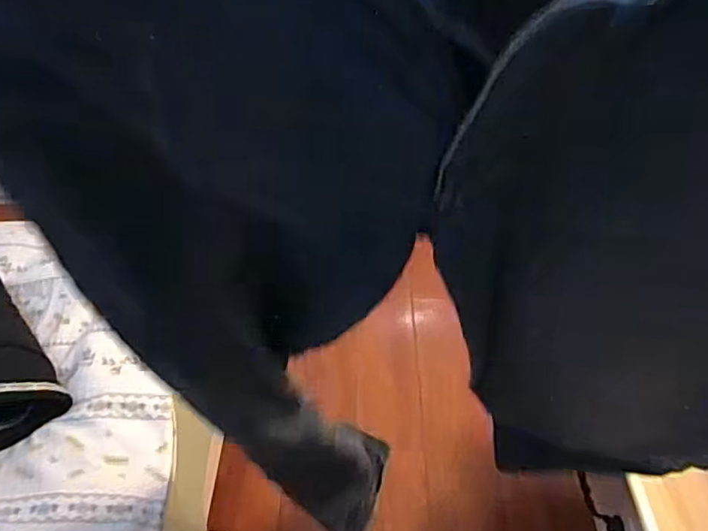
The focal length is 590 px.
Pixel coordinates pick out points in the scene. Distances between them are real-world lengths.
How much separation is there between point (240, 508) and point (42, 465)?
51.8cm

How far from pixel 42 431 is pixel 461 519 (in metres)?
0.714

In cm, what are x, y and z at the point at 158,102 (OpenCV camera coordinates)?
(-8.2, -6.8, 24.3)

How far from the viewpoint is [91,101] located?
23.8cm

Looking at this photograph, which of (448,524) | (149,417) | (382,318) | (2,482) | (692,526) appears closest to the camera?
(2,482)

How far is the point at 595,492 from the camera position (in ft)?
2.492

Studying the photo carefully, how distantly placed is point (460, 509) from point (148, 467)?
2.044 ft

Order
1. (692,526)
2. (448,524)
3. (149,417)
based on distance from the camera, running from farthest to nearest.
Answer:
(448,524) → (692,526) → (149,417)

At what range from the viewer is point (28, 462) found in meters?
0.590

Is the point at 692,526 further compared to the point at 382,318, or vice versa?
the point at 382,318

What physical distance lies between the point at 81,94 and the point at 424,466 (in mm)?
1009

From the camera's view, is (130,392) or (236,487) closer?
(130,392)

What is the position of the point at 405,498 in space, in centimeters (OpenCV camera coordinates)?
(8.8, 41.0, 105.8)

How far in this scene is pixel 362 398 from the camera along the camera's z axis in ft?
4.007

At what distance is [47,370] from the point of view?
2.160 feet

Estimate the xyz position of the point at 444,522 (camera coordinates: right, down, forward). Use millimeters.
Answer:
(153, 440, 1034)

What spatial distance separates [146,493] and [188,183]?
0.442m

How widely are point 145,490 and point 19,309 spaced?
0.306 m

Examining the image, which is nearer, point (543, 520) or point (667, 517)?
point (667, 517)

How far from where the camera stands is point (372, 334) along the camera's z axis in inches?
53.52

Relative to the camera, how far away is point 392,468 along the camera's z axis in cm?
110.8

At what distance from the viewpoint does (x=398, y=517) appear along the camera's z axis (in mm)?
1036

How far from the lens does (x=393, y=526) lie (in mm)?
1026
